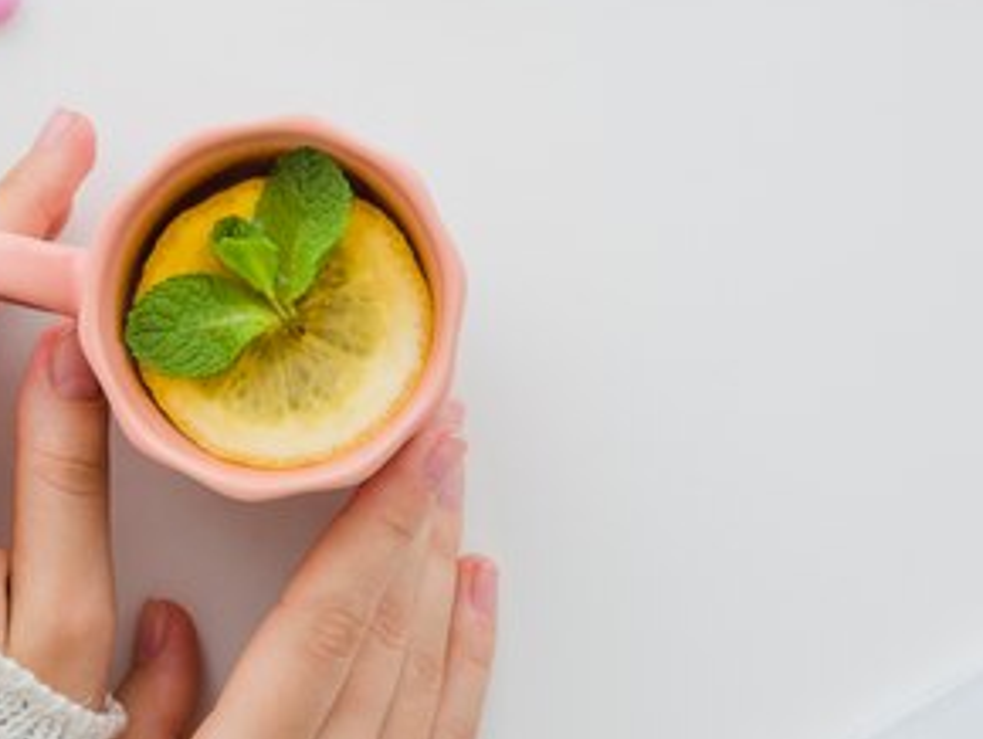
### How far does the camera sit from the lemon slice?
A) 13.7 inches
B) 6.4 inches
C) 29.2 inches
C)

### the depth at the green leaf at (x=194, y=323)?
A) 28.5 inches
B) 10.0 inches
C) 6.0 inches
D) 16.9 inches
A)

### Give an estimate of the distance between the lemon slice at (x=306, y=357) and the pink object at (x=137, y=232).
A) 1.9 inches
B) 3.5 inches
A)

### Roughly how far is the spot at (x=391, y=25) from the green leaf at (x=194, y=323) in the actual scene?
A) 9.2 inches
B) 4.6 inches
B)

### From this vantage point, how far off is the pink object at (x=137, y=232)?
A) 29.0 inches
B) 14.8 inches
A)

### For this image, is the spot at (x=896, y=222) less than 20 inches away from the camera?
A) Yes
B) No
B)

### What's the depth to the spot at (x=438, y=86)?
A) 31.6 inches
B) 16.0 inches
A)

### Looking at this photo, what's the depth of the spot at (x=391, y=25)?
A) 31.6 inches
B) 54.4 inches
A)

